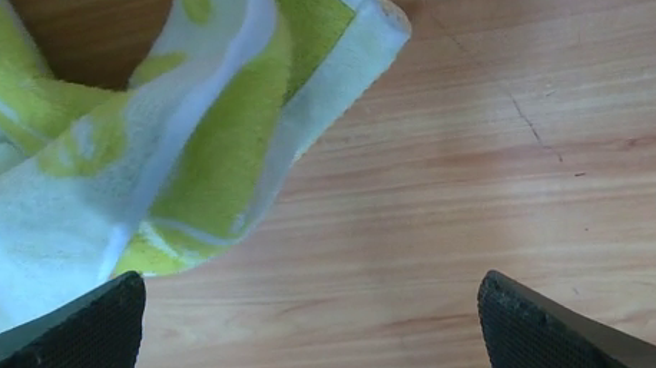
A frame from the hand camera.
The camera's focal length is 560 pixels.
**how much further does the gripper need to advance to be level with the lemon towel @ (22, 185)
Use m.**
It's 0.008 meters.

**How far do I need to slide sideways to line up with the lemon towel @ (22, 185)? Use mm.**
That's 69 millimeters to the left.

